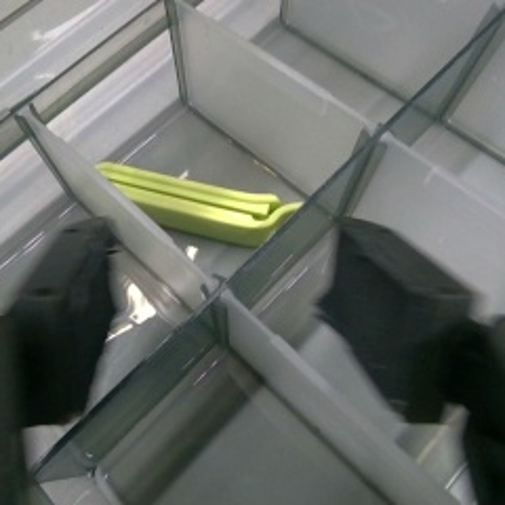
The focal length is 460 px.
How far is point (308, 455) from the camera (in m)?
0.111
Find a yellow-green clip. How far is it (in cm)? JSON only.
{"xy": [232, 215], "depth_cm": 12.2}
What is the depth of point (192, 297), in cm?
11.4
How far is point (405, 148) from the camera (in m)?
0.093
